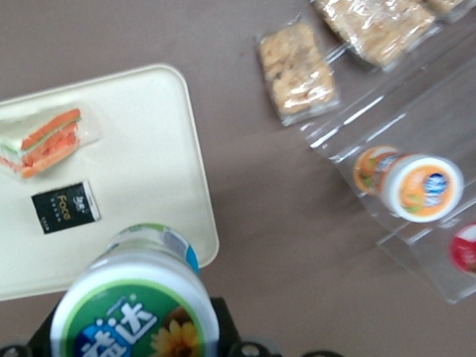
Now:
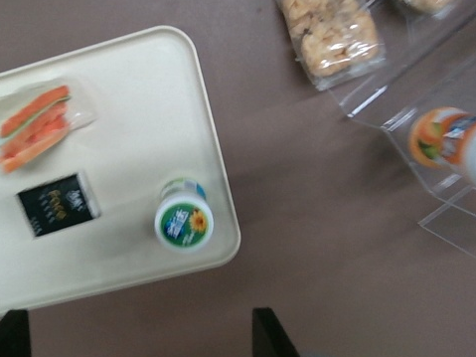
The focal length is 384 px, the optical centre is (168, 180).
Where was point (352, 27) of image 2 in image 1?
[312, 75]
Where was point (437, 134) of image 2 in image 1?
[370, 168]
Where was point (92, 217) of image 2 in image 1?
[93, 219]
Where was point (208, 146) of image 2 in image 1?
[194, 166]
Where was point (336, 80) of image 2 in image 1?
[298, 117]
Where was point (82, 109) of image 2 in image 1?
[90, 129]
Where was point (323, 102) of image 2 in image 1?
[293, 134]
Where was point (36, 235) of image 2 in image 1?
[45, 232]
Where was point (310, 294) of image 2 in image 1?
[278, 300]
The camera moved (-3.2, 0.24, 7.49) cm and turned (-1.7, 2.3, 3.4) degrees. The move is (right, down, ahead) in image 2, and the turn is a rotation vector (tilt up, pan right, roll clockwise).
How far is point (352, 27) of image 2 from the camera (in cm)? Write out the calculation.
Same point in image 1: (312, 75)
Lens distortion: small
With the camera's turn undone = (312, 75) rotated by (1.7, -2.3, -3.4) degrees = (289, 56)
Disparity in x = 289 − 352 = -63 px
Pixels from centre = 289 − 168 = 121 px
Depth = (focal length × move right − pixels from centre × move ahead) / disparity = (384 × (-3.2) − 121 × 7.49) / (-63) = (-1228.8 − 906.29) / (-63) = -2135.09 / (-63) = 33.9 cm
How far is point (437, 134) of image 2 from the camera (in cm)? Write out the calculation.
Same point in image 1: (370, 168)
Lens distortion: small
With the camera's turn undone = (370, 168) rotated by (1.7, -2.3, -3.4) degrees = (350, 146)
Disparity in x = 350 − 437 = -87 px
Pixels from centre = 350 − 168 = 182 px
Depth = (focal length × move right − pixels from centre × move ahead) / disparity = (384 × (-3.2) − 182 × 7.49) / (-87) = (-1228.8 − 1363.18) / (-87) = -2591.98 / (-87) = 29.8 cm
